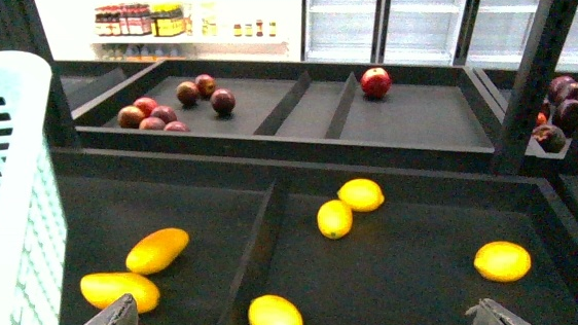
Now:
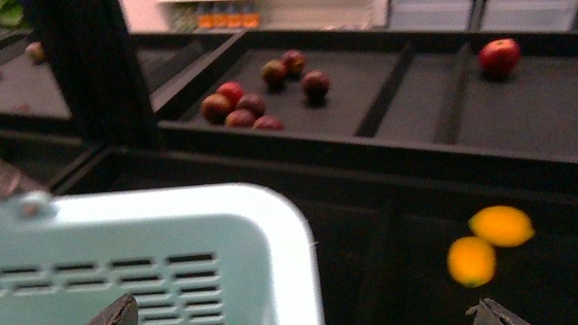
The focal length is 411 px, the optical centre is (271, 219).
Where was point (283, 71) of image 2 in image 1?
[196, 90]
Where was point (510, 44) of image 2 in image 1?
[382, 72]
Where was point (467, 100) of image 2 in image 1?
[349, 113]
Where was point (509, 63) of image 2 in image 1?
[383, 86]
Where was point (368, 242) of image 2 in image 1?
[256, 212]
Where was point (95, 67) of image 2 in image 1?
hidden
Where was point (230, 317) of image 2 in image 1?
moved
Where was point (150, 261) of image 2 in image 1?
moved
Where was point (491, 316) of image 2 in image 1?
on the gripper
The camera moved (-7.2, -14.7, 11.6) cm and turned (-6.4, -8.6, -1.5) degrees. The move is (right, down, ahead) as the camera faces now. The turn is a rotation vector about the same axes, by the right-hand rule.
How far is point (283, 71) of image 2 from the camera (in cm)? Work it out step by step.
Same point in image 1: (196, 90)
Lens distortion: small
Corrected for the turn = (196, 90) rotated by (6.4, 8.6, 1.5) degrees = (261, 39)
Parallax in y = 39 − 71 = -32 px
Pixels from centre = 39 − 219 = -180 px
Depth = (focal length × move down − pixels from centre × move ahead) / parallax = (411 × (-14.7) − (-180) × 11.6) / (-32) = (-6041.7 − (-2088)) / (-32) = -3953.7 / (-32) = 123.6 cm
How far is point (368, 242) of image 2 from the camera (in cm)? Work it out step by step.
Same point in image 1: (256, 212)
Lens distortion: small
Corrected for the turn = (256, 212) rotated by (6.4, 8.6, 1.5) degrees = (319, 166)
Parallax in y = 166 − 242 = -76 px
Pixels from centre = 166 − 219 = -53 px
Depth = (focal length × move down − pixels from centre × move ahead) / parallax = (411 × (-14.7) − (-53) × 11.6) / (-76) = (-6041.7 − (-614.8)) / (-76) = -5426.9 / (-76) = 71.4 cm
